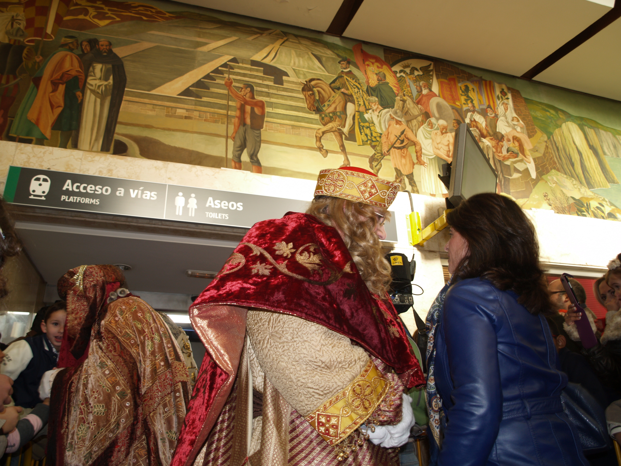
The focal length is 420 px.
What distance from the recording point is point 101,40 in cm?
434

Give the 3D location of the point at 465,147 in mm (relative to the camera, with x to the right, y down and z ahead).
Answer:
(1299, -711, 3518)

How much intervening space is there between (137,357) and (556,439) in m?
1.93

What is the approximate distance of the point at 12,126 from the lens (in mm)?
3645

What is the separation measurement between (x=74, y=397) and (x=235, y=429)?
117 cm

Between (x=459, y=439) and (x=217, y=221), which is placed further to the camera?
(x=217, y=221)

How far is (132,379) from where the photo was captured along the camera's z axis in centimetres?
219

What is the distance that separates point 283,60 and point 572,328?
408 cm

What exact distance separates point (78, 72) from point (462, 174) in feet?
12.2

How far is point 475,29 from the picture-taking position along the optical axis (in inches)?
221

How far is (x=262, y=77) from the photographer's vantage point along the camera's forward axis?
4.79 meters

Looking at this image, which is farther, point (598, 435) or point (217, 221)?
point (217, 221)

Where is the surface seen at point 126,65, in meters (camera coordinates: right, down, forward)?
(-1.87, -1.71, 4.29)

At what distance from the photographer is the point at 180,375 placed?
2.31m

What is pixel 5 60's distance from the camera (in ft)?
12.9

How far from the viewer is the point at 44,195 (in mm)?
3262

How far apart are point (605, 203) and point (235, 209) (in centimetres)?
502

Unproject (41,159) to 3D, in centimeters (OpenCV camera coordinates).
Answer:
(-225, -61, 353)

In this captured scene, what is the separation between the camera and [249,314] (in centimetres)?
140

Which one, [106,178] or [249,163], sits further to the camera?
[249,163]

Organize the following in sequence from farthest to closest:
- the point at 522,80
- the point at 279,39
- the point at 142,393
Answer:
the point at 522,80, the point at 279,39, the point at 142,393

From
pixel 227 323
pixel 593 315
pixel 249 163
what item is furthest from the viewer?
pixel 249 163

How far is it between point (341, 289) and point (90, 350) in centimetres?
154
